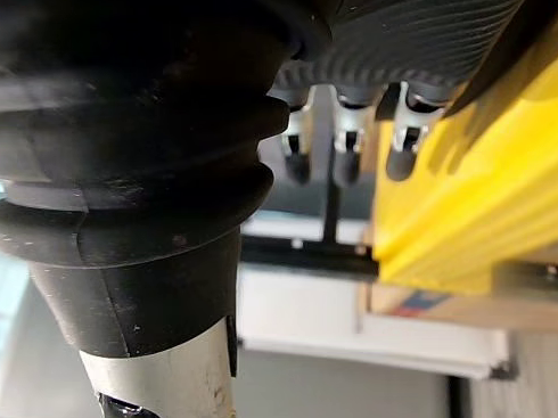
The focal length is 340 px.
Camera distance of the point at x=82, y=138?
2 inches
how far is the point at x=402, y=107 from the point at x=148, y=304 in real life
4 inches
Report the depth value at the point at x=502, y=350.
41 inches
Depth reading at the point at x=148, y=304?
3 inches
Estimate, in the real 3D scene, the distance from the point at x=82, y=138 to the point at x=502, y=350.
52 inches
